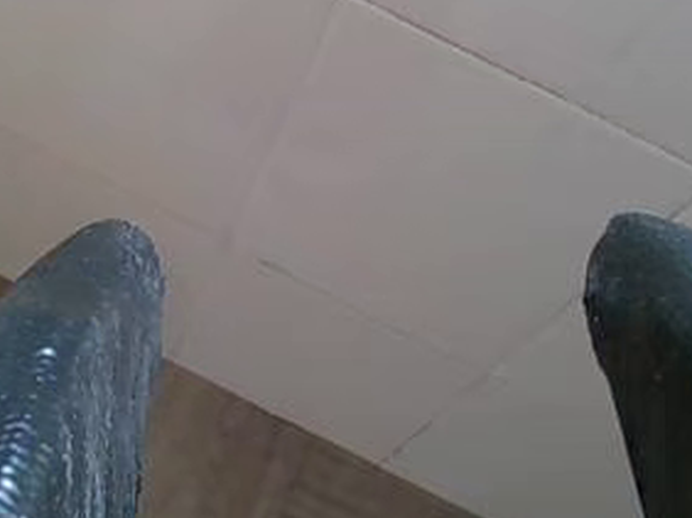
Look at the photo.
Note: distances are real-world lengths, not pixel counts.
- Estimate the distance that separates the point at column 126, row 18 and the point at column 465, row 438.
- 0.423 m
- What's the range from the camera to the point at column 69, row 106?
- 0.609 m
- The point at column 671, row 42 vs the point at column 663, row 236: is the first one nearer the camera?
- Nope
- The point at column 465, row 438 or the point at column 1, row 421: which one is nearer the camera?
- The point at column 1, row 421
- Estimate, in the real 3D scene, the distance from the point at column 69, row 106 to the point at column 1, row 421.
- 0.576 m
- What's the spatial distance between the point at column 123, row 364 and the point at column 671, row 42?
- 0.391 m
- What distance is the point at column 123, row 364 from the camera at?
- 0.081 m
- What is the distance between the camera and the point at column 126, row 18?
- 0.525 m
